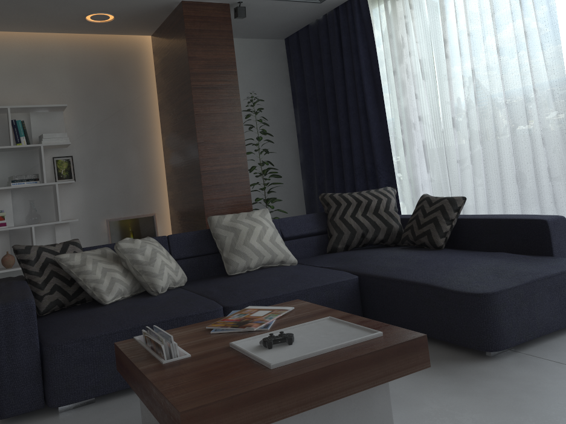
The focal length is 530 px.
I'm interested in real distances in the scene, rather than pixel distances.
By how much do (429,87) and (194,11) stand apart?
2.15 m

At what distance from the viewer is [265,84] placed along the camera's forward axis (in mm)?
6058

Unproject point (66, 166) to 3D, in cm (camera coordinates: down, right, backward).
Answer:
(-44, -211, -513)

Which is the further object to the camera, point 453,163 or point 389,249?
point 453,163

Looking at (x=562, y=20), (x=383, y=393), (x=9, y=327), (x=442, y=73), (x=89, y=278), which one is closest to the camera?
(x=383, y=393)

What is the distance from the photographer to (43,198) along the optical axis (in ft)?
16.6

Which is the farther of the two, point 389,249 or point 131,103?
point 131,103

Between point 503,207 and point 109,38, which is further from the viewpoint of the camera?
point 109,38

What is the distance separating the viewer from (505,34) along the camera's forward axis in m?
3.72

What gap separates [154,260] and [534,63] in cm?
277

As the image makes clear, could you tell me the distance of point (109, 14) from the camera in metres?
4.64

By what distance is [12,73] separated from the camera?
4.91 meters

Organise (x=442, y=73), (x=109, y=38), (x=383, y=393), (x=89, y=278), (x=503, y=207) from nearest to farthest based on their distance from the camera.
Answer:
1. (x=383, y=393)
2. (x=89, y=278)
3. (x=503, y=207)
4. (x=442, y=73)
5. (x=109, y=38)

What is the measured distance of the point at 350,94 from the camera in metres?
5.21

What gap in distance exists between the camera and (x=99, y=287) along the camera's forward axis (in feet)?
9.38

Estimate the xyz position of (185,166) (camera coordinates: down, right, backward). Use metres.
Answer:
(-0.42, -0.91, -4.93)

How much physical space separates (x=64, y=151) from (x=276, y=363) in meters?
4.27

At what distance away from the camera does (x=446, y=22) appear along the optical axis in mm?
4097

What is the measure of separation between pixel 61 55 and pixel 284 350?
4.51 metres

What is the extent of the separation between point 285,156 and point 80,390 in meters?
4.18

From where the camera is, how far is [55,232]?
5080 mm

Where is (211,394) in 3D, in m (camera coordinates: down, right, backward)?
(0.47, -0.18, -1.43)

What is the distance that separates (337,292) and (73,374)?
137 centimetres
